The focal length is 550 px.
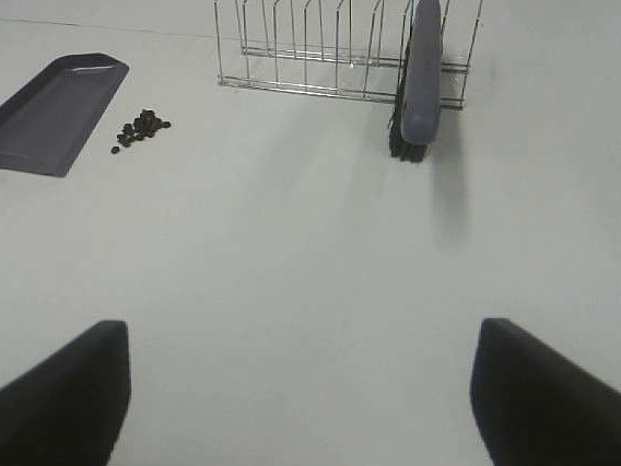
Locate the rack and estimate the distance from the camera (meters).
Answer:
[312,37], 0.744 meters

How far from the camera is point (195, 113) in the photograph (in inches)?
24.64

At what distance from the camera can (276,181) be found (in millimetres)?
543

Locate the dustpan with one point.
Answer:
(44, 119)

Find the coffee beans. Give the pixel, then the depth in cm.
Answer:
(142, 128), 60.1 cm

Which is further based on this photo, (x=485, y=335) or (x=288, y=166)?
(x=288, y=166)

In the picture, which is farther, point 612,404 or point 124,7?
point 124,7

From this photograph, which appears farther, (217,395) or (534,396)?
(217,395)

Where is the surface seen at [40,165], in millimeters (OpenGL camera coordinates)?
(-275, 69, -555)

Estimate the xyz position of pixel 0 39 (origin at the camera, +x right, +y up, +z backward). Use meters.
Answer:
(-0.429, 0.267, -0.750)

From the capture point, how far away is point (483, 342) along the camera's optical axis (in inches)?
4.59

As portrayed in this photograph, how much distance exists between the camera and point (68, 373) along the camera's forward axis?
0.092 metres

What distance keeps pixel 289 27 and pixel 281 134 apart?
0.247 metres

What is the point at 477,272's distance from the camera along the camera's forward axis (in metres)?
0.460

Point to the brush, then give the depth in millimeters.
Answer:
(423, 63), 468 millimeters

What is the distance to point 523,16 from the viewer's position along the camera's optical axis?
77.4cm

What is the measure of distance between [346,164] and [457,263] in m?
0.160

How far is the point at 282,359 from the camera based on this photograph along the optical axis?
406 millimetres

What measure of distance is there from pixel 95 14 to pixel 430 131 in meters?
0.622

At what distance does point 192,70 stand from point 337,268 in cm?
37.0

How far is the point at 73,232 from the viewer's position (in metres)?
0.496
